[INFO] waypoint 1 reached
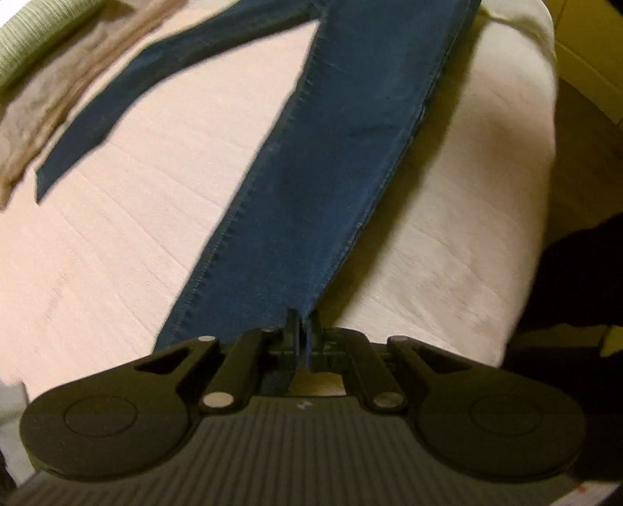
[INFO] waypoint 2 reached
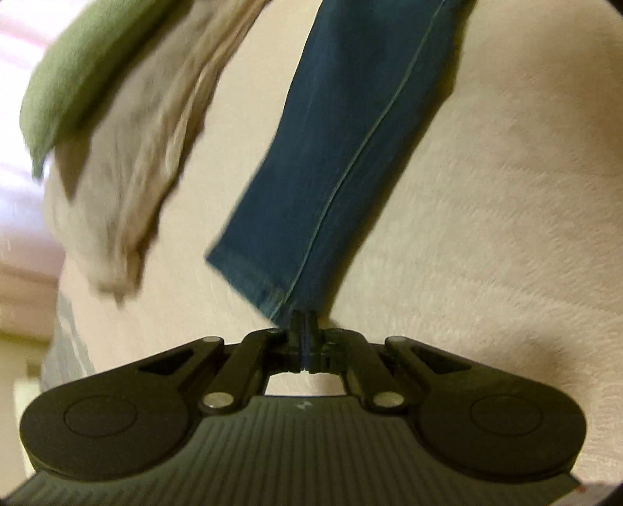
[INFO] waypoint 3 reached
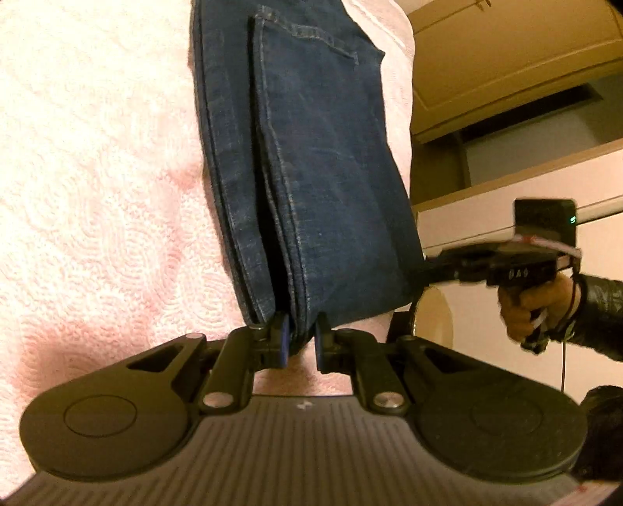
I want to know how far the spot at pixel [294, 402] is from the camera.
Its depth is about 6.7 cm.
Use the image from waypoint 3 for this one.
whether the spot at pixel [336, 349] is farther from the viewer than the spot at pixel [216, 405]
yes
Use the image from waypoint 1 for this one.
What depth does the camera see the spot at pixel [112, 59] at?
42.0 cm from the camera.
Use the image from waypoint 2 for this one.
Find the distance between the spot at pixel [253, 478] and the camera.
It's roughly 4.0 cm from the lens.
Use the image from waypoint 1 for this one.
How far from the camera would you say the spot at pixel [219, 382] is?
That's 7.1 cm.
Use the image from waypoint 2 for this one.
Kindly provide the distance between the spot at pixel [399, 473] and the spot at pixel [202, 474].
It's about 3.6 cm.
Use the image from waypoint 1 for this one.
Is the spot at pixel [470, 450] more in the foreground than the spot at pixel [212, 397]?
yes
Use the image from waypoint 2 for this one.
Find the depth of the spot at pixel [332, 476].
The depth is 4.1 cm.
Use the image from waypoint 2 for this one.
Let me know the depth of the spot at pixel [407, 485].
It's 3.7 cm away.
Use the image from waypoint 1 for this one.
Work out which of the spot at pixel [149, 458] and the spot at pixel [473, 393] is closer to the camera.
Going with the spot at pixel [149, 458].
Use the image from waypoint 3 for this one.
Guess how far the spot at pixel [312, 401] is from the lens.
I'd estimate 6.7 cm.
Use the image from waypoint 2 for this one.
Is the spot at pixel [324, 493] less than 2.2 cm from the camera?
no
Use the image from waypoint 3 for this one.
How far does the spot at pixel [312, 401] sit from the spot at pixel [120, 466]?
5.0 cm or so.
